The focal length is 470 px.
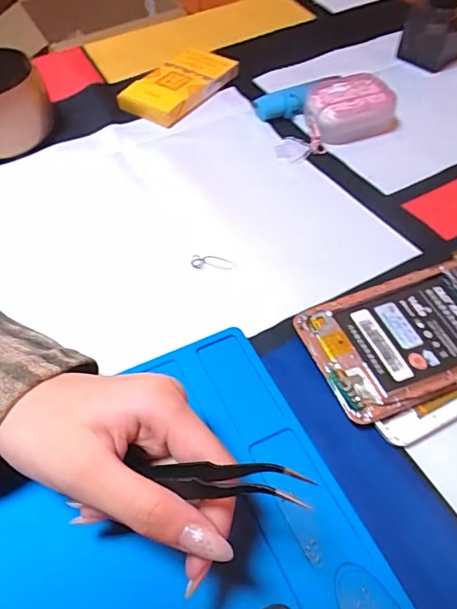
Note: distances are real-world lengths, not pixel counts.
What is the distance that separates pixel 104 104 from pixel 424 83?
286mm

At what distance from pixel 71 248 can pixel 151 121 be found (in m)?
0.130

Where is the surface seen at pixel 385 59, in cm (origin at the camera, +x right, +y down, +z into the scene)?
(14.6, -22.8, 46.8)

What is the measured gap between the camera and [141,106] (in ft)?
1.348

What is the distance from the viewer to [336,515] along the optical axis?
21.1 cm

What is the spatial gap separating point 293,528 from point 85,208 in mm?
304

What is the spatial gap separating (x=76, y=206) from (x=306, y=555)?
1.055 ft

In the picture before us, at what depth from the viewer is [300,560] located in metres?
0.200

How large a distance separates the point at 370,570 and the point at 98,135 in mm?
369

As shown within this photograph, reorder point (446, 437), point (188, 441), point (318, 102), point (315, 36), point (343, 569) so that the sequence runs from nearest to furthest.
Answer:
point (188, 441) < point (343, 569) < point (446, 437) < point (318, 102) < point (315, 36)

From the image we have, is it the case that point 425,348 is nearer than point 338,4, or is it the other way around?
point 425,348

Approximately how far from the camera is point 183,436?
177mm

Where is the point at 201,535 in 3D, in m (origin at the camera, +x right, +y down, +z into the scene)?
(-0.009, 0.082, 0.161)

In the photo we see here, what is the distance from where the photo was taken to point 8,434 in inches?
7.26

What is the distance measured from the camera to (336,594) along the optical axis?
0.630 feet

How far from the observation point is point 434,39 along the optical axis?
17.68 inches

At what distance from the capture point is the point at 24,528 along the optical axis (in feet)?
0.685

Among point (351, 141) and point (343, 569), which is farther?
point (351, 141)

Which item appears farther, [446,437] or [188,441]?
[446,437]

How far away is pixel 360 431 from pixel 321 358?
0.140 ft

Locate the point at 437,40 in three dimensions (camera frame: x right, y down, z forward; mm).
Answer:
(184, -233, 448)

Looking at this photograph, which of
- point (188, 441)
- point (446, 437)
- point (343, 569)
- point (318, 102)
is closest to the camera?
point (188, 441)

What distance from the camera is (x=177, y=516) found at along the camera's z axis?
0.532 feet
